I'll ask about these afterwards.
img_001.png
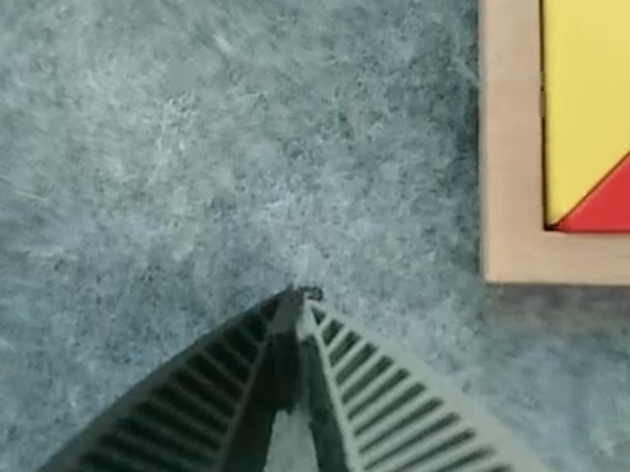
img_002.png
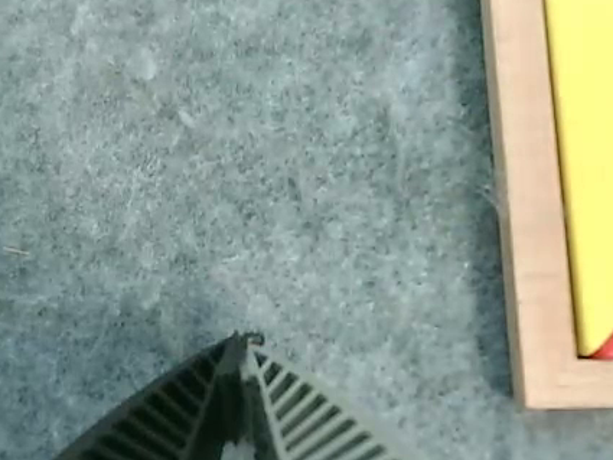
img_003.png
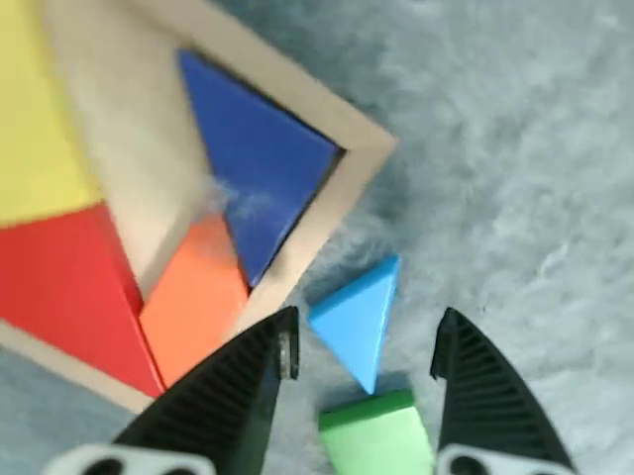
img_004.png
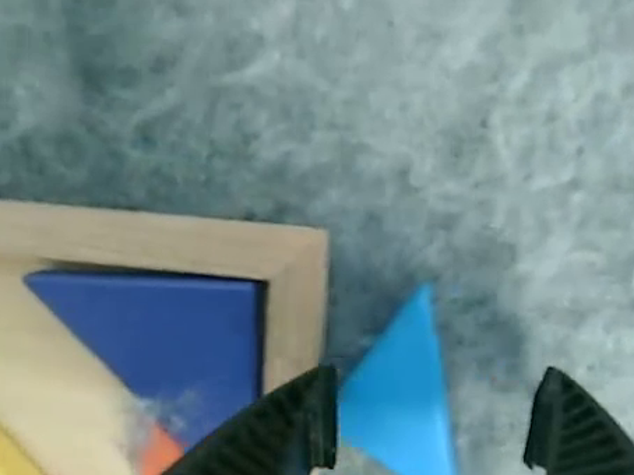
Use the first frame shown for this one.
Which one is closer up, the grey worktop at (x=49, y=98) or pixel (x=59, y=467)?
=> pixel (x=59, y=467)
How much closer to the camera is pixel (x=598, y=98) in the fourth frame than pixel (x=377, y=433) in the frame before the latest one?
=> 3.5 centimeters
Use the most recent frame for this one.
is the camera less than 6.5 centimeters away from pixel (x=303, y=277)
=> no
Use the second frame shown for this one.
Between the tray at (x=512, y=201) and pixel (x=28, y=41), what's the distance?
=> 11.3 centimeters
